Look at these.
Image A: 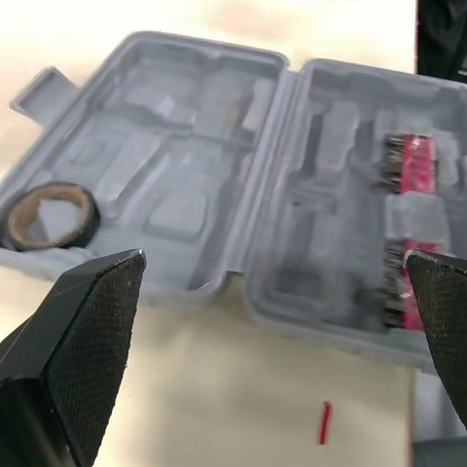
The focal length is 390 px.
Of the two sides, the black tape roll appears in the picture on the left.
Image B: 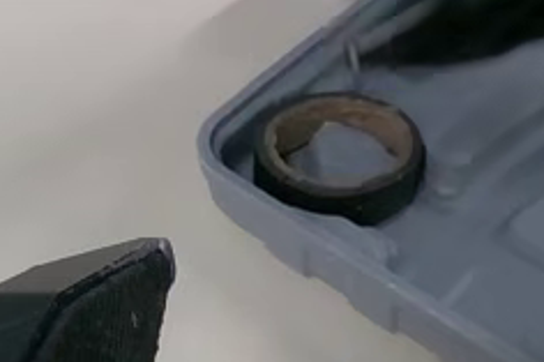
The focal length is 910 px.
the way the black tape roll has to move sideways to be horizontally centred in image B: left.
